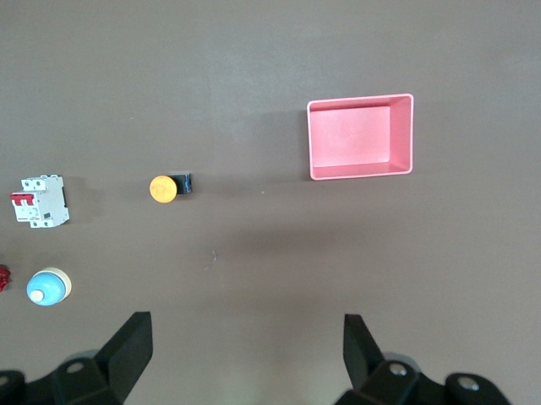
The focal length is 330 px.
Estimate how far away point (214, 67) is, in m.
0.496
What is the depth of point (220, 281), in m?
0.577
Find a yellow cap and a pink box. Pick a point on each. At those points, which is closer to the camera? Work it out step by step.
Yellow cap: pixel (162, 186), depth ≈ 45.9 cm
Pink box: pixel (359, 135), depth ≈ 51.8 cm
Compare the depths: 45.9 < 51.8
Closer: yellow cap
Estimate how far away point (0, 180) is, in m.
0.538
